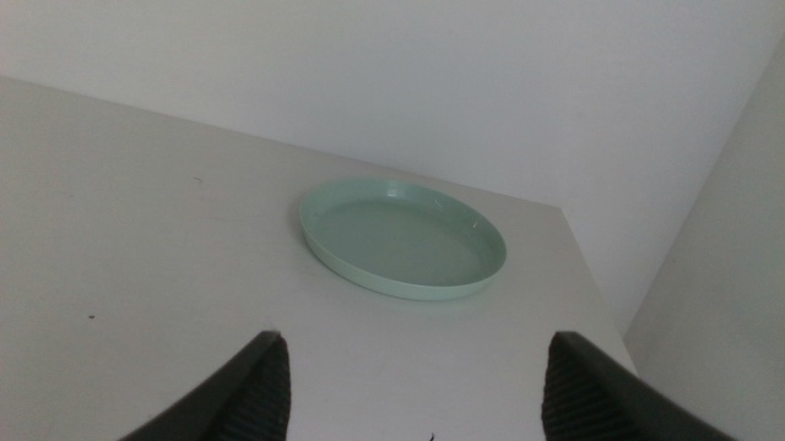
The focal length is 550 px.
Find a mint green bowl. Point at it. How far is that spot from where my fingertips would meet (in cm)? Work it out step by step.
Where the fingertips would meet: at (418, 372), depth ≈ 11.9 cm
Mint green bowl: at (394, 233), depth ≈ 51.4 cm
Forward = object depth − fingertip depth = 51.4 − 11.9 = 39.5 cm
Right of the fingertips ≈ 0.2 cm
Down from the fingertips ≈ -2.3 cm
Straight-line distance = √(forward² + right² + down²) = √(39.5² + 0.2² + (-2.3)²) = 39.6 cm
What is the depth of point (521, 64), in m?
0.593
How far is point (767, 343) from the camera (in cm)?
51.0
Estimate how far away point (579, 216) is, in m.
0.675
